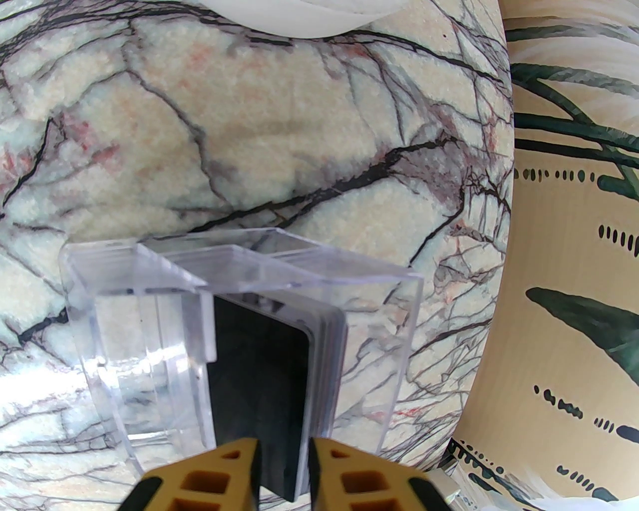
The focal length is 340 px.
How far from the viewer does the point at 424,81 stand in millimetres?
159

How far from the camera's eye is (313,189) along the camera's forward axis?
14.8 centimetres

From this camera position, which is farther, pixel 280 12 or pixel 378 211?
pixel 378 211

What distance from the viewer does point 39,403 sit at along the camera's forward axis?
11.4 centimetres

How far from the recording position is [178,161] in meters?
0.120

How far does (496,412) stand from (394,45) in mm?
416

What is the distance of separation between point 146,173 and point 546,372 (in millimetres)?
399

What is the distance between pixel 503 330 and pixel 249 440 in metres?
0.355

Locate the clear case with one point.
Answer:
(149,279)

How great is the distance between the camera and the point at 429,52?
155mm

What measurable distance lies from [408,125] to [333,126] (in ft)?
0.161

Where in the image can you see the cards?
(259, 388)

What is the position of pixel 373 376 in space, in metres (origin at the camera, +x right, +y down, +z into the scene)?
(0.054, 0.075, 0.199)

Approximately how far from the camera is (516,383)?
30.0 centimetres

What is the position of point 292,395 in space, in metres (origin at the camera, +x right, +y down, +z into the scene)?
(0.001, 0.040, 0.091)

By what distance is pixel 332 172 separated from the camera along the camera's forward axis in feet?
0.492

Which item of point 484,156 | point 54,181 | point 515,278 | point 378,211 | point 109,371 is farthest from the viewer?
point 515,278

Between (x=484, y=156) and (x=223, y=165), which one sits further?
(x=484, y=156)

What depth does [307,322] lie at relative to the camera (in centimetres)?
8.5
